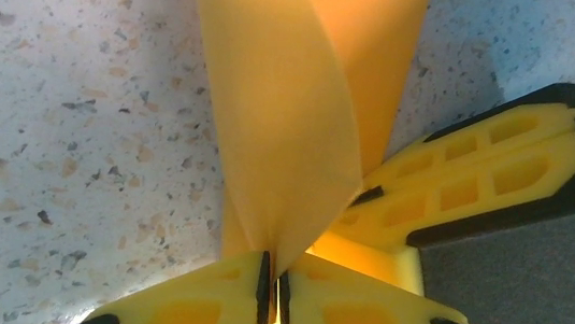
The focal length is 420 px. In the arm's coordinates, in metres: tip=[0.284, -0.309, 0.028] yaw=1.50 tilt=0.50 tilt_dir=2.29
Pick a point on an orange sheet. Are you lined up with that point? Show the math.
Orange sheet: at (296, 65)
Spot straight below the gripper: (251, 241)
Gap right in the picture: about 0.010 m
Gap up in the picture: about 0.045 m
Picture right, in the arm's axes = (cos(yaw), sin(yaw)) = (cos(1.50), sin(1.50)) = (0.071, 0.997)
Picture up, in the arm's axes = (-sin(yaw), cos(yaw)) = (-0.997, 0.071)
Move = gap right * picture right + gap up * picture up = 0.010 * (0.071, 0.997) + 0.045 * (-0.997, 0.071) = (-0.044, 0.013) m
New position = tip + move = (0.284, -0.309) + (-0.044, 0.013) = (0.240, -0.296) m
Length of the move = sqrt((-0.044)^2 + 0.013^2) = 0.046 m
Lined up (within 0.02 m)? 0.046 >= 0.02, so no
